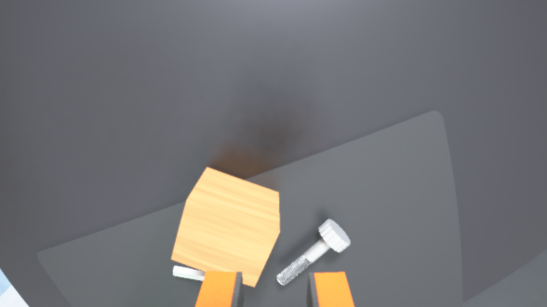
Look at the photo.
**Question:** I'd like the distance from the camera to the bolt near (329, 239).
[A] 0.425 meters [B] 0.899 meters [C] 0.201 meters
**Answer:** C

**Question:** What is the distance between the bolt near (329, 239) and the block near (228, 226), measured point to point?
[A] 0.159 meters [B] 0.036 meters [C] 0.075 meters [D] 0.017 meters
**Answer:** C

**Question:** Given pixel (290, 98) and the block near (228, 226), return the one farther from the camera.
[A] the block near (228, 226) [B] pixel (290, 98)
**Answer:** B

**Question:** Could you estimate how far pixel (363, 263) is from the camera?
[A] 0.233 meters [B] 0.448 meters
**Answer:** A

